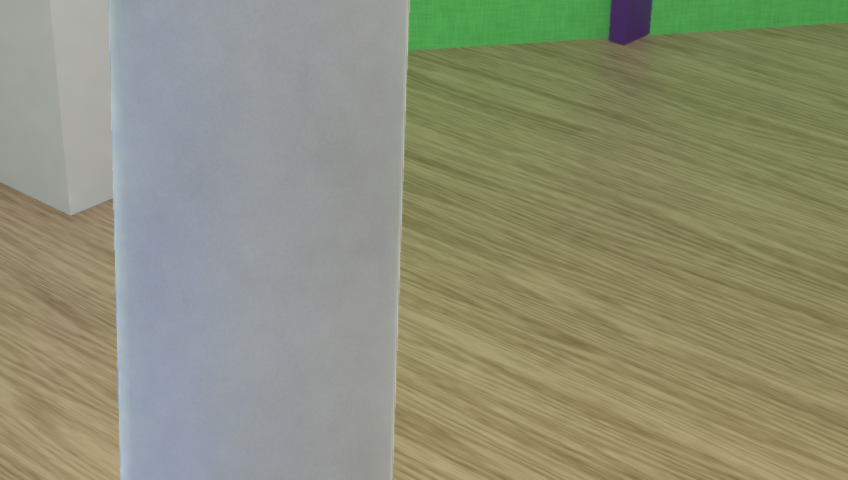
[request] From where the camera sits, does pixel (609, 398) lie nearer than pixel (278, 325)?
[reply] no
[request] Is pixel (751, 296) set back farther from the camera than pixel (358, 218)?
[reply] yes
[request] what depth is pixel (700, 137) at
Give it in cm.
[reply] 330 centimetres or so.
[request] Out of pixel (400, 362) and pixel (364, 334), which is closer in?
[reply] Pixel (364, 334), by the look of it.
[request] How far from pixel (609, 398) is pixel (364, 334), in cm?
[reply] Around 202 centimetres.
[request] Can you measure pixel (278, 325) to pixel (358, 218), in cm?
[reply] Estimated: 3 centimetres.
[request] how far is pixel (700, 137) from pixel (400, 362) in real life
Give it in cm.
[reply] Roughly 107 centimetres.
